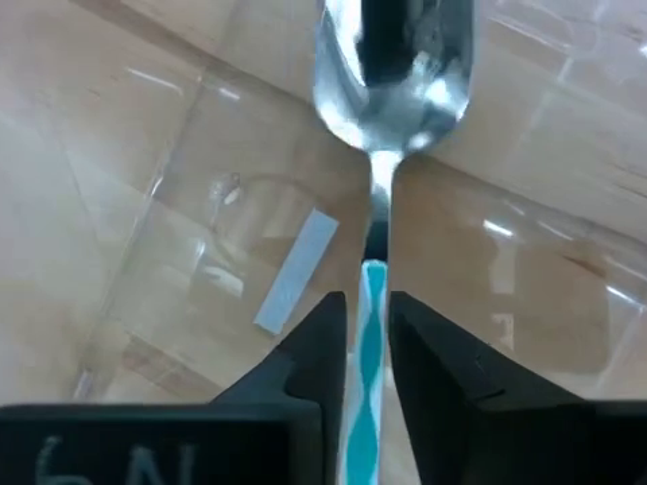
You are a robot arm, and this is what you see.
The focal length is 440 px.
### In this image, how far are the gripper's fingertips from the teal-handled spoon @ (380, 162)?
0.04 m.

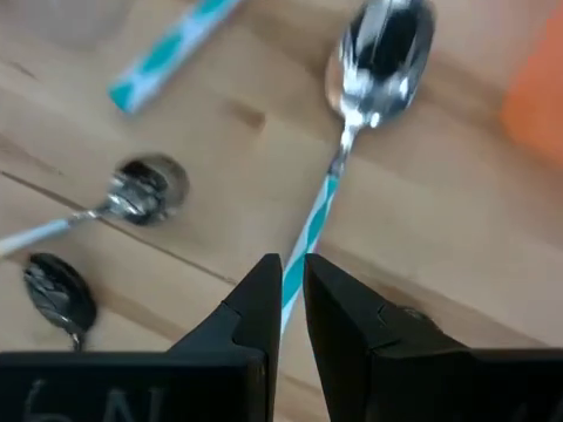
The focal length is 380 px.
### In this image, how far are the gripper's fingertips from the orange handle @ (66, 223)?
0.15 m.

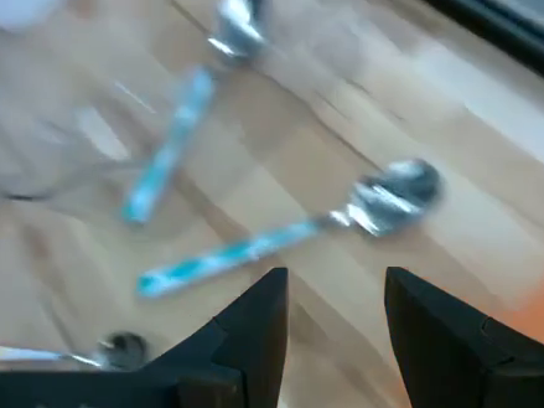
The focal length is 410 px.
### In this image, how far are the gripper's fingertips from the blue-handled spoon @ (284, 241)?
0.16 m.

